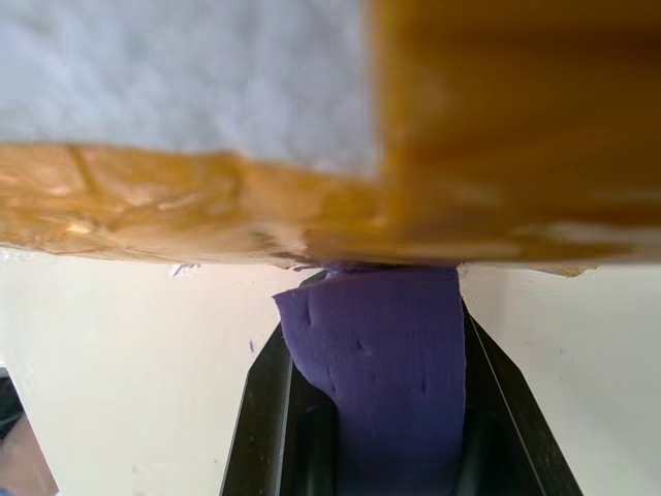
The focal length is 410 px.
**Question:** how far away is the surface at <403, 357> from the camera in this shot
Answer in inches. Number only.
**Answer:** 2.4

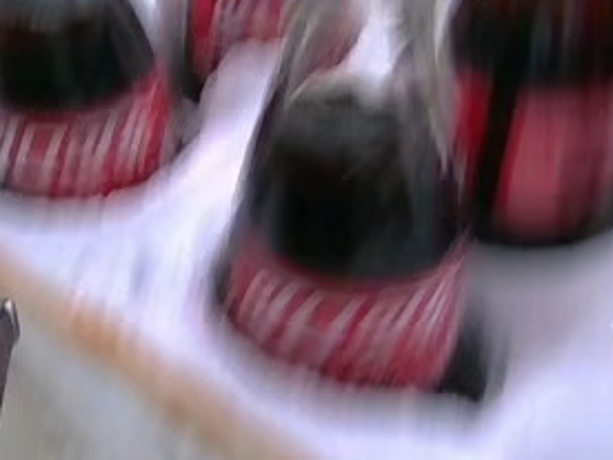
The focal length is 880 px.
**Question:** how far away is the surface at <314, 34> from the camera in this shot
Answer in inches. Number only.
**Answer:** 6.6

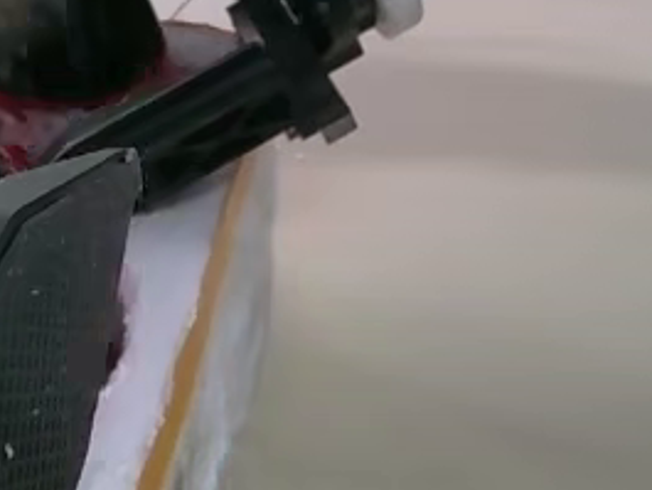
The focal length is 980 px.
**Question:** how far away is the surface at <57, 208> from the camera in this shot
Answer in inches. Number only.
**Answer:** 3.3

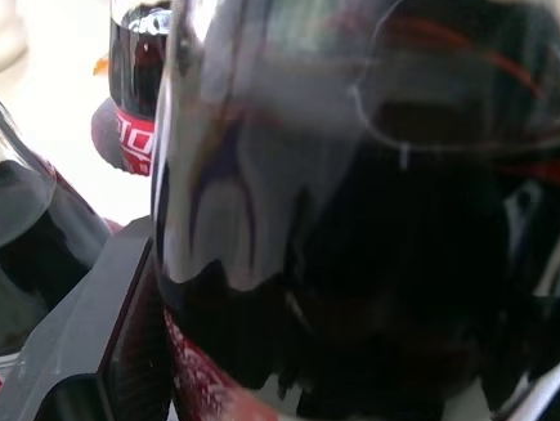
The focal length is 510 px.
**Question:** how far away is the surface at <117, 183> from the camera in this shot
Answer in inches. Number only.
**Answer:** 7.5

